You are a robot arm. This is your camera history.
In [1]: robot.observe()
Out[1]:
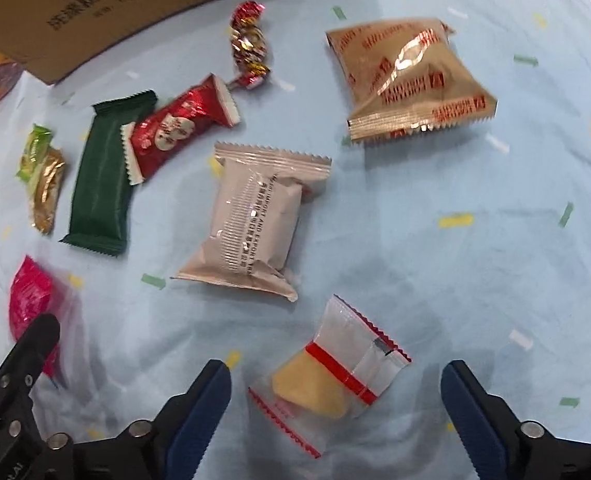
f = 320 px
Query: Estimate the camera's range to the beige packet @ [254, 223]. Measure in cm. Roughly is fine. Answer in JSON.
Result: {"answer_cm": 12}
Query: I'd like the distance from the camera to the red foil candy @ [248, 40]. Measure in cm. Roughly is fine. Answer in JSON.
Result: {"answer_cm": 14}
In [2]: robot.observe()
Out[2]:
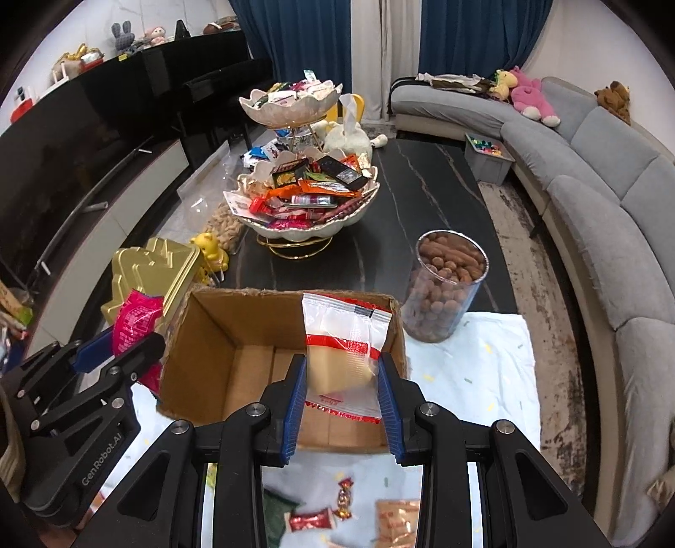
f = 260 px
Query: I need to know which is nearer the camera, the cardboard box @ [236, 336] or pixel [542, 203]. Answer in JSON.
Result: {"answer": "cardboard box @ [236, 336]"}
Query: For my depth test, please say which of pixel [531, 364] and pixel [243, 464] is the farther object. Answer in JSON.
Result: {"answer": "pixel [531, 364]"}
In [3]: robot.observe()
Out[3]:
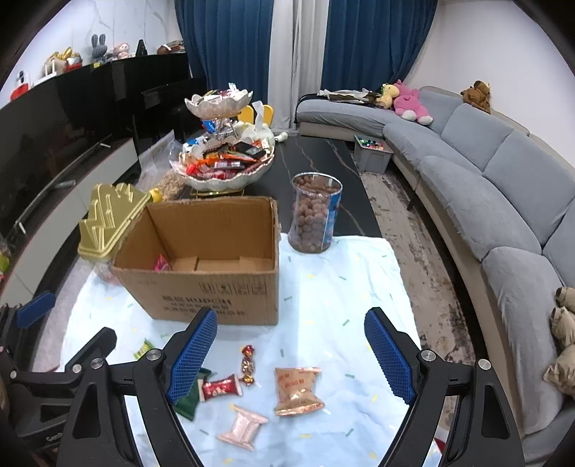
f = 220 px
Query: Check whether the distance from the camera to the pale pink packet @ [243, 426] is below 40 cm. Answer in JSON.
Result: {"answer": true}
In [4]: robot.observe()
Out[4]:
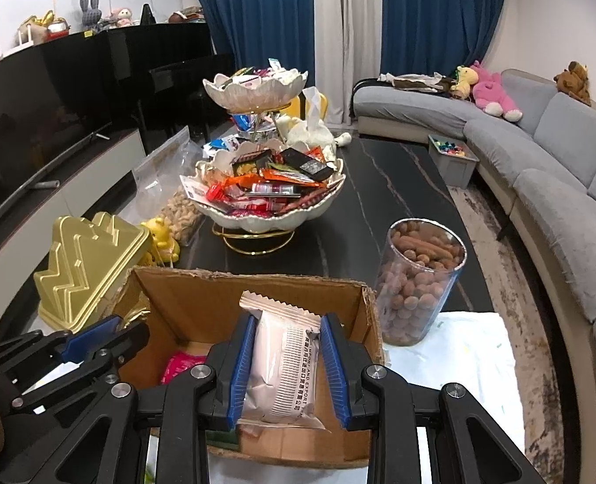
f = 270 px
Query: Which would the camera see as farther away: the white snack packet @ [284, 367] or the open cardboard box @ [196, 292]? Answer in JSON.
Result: {"answer": "open cardboard box"}
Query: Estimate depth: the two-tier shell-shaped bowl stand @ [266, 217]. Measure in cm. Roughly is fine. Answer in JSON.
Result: {"answer_cm": 40}
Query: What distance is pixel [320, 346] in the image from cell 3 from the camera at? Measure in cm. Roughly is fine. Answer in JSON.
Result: {"answer_cm": 33}
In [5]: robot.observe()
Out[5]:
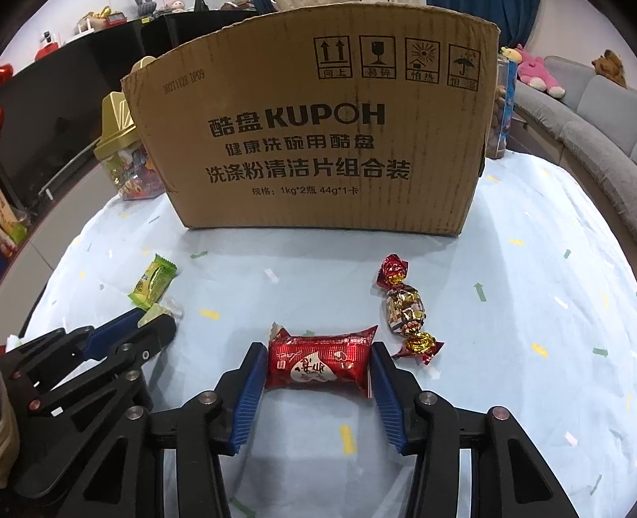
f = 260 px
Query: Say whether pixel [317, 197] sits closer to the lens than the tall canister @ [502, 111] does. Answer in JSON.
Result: {"answer": true}
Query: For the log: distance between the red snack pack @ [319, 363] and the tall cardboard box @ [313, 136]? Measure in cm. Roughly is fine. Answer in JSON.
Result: {"answer_cm": 12}
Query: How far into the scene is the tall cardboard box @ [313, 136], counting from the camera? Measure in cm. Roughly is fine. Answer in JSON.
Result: {"answer_cm": 14}
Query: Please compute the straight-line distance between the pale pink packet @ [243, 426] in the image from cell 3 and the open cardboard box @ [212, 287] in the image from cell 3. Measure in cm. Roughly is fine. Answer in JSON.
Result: {"answer_cm": 19}
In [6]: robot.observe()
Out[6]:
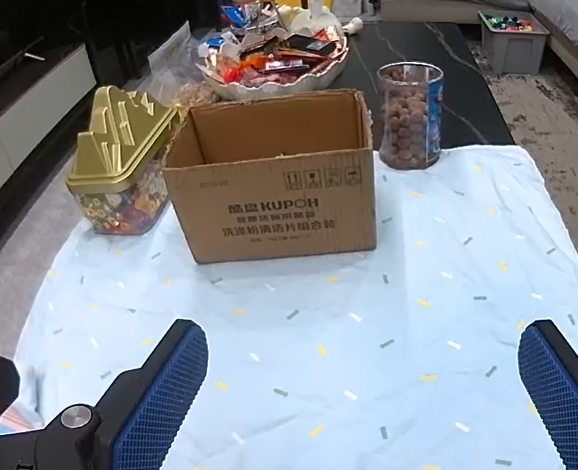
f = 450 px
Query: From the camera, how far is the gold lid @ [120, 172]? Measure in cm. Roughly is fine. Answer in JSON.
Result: {"answer_cm": 59}
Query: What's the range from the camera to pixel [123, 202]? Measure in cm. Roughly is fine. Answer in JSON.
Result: {"answer_cm": 61}
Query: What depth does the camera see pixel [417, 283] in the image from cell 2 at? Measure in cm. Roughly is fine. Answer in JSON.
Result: {"answer_cm": 32}
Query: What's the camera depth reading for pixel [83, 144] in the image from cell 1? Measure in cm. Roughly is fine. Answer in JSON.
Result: {"answer_cm": 17}
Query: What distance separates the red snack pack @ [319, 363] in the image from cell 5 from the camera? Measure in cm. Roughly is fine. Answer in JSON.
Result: {"answer_cm": 11}
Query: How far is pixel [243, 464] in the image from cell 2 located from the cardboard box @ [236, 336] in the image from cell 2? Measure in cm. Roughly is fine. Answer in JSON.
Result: {"answer_cm": 33}
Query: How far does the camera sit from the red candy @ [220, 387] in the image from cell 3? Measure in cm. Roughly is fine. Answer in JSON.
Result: {"answer_cm": 26}
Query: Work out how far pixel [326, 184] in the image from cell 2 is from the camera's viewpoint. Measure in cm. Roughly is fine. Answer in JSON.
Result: {"answer_cm": 42}
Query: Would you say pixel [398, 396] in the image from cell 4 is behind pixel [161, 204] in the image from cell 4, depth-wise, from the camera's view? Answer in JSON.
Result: {"answer": false}
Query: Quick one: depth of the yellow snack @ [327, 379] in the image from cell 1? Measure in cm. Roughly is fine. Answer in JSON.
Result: {"answer_cm": 12}
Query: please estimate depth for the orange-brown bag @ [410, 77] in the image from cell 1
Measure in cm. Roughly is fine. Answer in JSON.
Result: {"answer_cm": 11}
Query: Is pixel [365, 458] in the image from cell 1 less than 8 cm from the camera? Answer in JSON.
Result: {"answer": false}
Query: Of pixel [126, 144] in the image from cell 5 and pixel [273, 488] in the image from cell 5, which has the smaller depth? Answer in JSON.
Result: {"answer": "pixel [273, 488] in the image from cell 5"}
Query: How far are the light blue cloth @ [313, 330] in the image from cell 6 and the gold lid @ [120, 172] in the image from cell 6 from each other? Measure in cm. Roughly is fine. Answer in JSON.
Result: {"answer_cm": 34}
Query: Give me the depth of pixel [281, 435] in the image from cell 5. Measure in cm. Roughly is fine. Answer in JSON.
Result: {"answer_cm": 10}
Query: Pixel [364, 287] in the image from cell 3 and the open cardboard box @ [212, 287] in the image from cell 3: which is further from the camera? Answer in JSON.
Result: {"answer": "pixel [364, 287] in the image from cell 3"}
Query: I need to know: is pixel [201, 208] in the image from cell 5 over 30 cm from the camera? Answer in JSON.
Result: {"answer": false}
